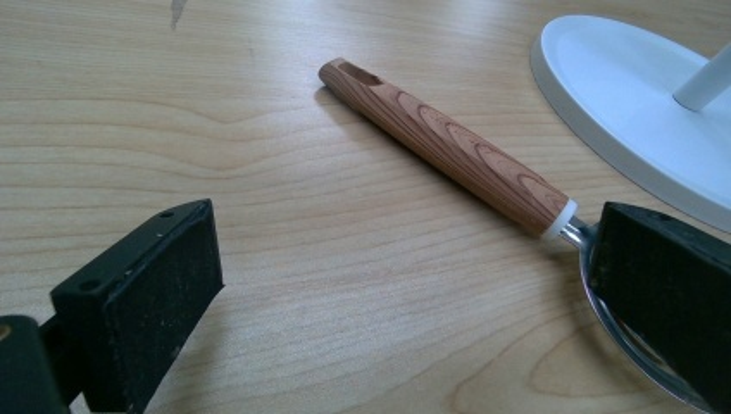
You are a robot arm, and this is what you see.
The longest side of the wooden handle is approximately 5 inches.
